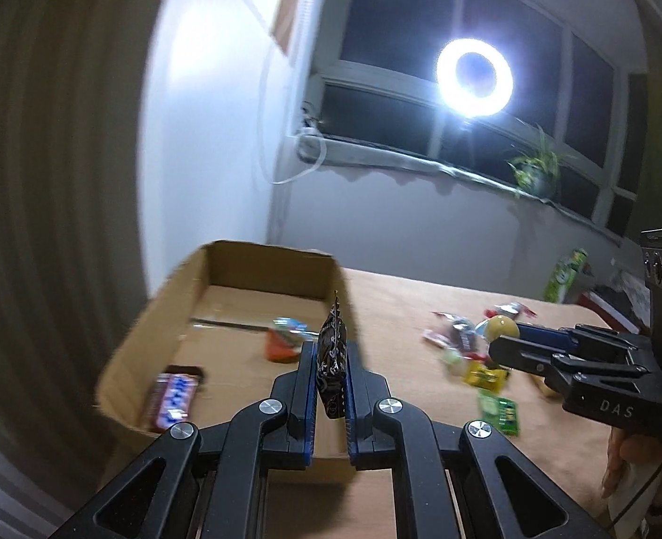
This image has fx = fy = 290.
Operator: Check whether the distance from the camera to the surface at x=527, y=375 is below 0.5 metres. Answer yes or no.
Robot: yes
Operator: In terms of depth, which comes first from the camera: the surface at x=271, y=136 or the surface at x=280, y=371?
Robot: surface at x=280, y=371
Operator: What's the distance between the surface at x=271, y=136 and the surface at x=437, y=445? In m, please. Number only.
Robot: 0.693
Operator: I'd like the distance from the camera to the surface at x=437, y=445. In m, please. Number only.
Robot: 0.060
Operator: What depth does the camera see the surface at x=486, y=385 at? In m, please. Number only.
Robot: 0.265
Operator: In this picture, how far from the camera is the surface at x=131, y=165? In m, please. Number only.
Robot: 0.158
